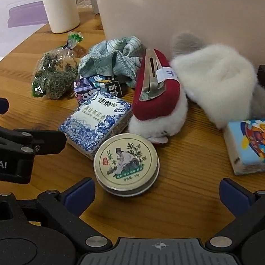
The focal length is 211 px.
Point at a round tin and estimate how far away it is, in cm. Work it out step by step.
Pixel: (126, 164)
Edge pixels: (93, 165), (159, 165)
Apparent span = 159 - 93 = 66 px
True span ≈ 5.4 cm
Depth = focal length * true span / apparent span = 211 * 5.4 / 66 = 17.3 cm
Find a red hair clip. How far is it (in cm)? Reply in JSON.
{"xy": [155, 85], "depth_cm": 19.1}
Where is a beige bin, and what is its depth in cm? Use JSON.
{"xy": [218, 17], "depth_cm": 18.7}
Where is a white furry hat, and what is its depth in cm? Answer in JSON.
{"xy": [221, 77], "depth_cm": 19.9}
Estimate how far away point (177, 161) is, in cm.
18.8
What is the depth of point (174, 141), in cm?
20.1
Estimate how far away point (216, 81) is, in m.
0.20
